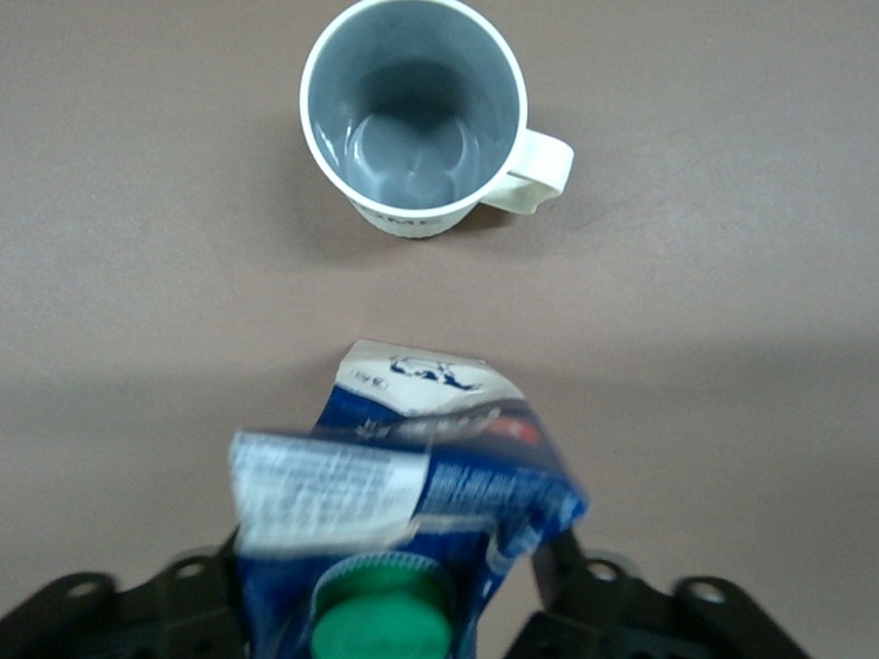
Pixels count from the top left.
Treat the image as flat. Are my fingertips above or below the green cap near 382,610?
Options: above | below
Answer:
above
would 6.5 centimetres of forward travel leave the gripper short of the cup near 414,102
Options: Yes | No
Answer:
Yes
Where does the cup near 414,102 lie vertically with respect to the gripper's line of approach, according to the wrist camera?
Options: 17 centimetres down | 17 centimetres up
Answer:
17 centimetres up
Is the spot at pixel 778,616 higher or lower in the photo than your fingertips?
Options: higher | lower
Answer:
lower
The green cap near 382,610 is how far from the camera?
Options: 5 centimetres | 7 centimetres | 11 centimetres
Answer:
11 centimetres
